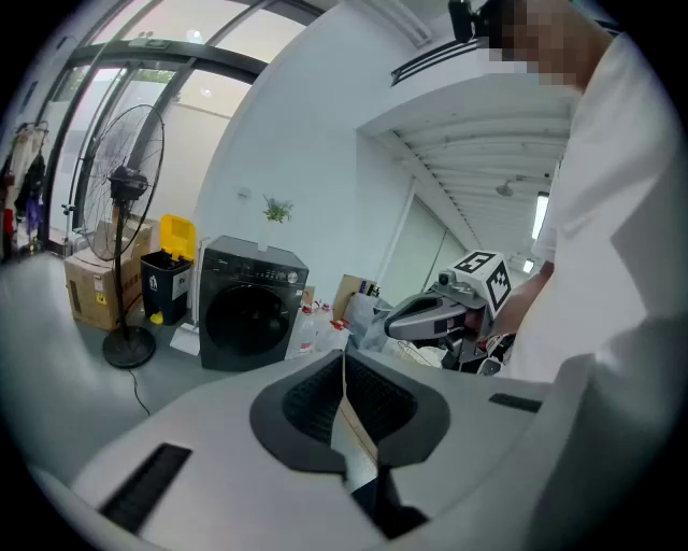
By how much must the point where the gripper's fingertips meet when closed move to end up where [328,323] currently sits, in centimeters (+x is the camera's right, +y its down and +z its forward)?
(-13.6, 37.0, 123.4)

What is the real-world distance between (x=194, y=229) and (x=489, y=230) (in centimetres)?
505.3

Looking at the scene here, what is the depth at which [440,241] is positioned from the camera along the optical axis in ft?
11.076

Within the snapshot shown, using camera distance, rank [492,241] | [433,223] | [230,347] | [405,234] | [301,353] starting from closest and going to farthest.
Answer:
[230,347] < [301,353] < [405,234] < [433,223] < [492,241]

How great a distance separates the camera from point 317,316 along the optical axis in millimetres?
1354

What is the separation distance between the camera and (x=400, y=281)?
2.996m

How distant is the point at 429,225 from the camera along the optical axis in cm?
295.3

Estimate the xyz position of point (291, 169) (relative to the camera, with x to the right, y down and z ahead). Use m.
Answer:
(-0.478, -0.968, 1.321)

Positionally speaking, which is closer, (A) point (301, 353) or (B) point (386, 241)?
(A) point (301, 353)

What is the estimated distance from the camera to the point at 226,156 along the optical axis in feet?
3.305

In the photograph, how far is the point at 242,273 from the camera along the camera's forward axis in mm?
759

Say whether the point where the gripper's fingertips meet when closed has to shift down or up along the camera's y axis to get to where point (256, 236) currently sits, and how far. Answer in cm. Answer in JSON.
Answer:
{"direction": "up", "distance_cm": 39.6}

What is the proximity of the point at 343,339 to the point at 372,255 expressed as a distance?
4.091 ft

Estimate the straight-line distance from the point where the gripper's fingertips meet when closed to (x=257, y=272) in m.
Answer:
0.827

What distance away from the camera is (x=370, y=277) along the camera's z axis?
7.512ft

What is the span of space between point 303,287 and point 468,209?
3.493 meters

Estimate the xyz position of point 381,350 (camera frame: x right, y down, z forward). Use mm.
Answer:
(533, 1087, 2147)

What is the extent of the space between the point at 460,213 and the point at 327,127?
10.470ft

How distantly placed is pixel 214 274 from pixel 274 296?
1.124ft

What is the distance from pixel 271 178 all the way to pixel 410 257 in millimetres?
2575

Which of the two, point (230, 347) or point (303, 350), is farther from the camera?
point (303, 350)

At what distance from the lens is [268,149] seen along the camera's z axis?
1154mm

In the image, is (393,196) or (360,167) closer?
(360,167)

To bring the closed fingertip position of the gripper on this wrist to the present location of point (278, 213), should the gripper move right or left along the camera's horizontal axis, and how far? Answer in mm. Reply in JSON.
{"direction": "left", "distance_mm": 406}

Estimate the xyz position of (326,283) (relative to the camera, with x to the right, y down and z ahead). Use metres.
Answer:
(-0.206, 0.118, 1.930)

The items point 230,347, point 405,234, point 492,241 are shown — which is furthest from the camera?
point 492,241

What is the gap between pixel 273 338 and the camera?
3.199 feet
